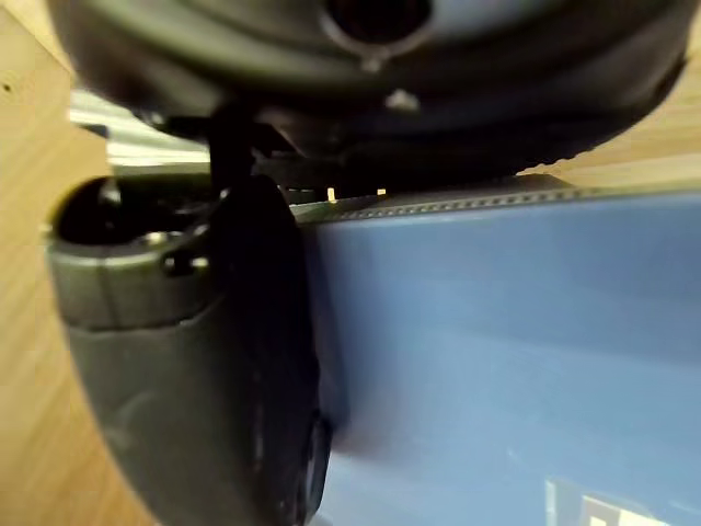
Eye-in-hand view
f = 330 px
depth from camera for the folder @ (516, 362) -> about 0.062 m
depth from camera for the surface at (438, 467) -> about 0.080 m
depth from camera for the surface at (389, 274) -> about 0.066 m
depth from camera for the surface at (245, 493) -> about 0.059 m
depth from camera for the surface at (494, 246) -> about 0.056 m
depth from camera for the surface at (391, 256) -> about 0.064 m
